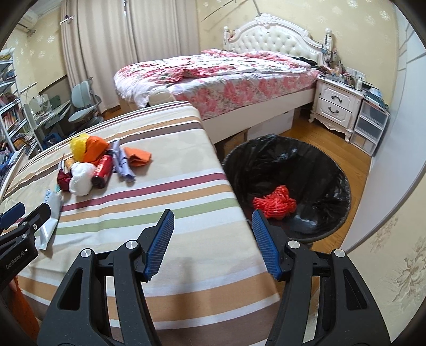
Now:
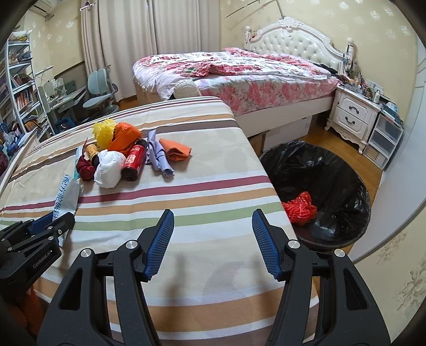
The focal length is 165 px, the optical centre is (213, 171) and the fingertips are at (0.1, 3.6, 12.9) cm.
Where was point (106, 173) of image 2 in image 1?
[77, 183]
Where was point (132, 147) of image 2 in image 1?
[101, 157]
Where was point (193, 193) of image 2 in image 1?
[150, 194]
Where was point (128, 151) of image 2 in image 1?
[98, 161]
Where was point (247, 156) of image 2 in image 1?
[204, 156]
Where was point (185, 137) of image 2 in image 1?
[150, 143]
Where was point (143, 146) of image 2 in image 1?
[111, 156]
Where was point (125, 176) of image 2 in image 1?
[95, 184]
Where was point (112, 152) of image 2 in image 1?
[83, 163]
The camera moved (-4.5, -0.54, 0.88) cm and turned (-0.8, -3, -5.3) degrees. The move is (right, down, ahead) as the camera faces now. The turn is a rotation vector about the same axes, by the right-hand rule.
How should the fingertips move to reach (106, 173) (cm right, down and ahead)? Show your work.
Same point in image 1: (77, 183)
Lens distortion: too large to triangulate
Depth by eye ≈ 15.8 cm
Right of the camera ≈ -12.2 cm
Down from the camera ≈ 0.2 cm
Offset = (right, down, depth) - fingertips = (-12.2, 0.2, 15.8) - (0.1, 3.6, 12.9) = (-12.3, -3.4, 2.9) cm
Is that point where the fingertips would close? no
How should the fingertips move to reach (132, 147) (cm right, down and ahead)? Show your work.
Same point in image 1: (101, 157)
Lens distortion: too large to triangulate
Depth by eye ≈ 21.9 cm
Right of the camera ≈ -11.9 cm
Down from the camera ≈ -3.7 cm
Offset = (right, down, depth) - fingertips = (-11.9, -3.7, 21.9) - (0.1, 3.6, 12.9) = (-12.0, -7.3, 9.0) cm
Is that point where the fingertips would close? no
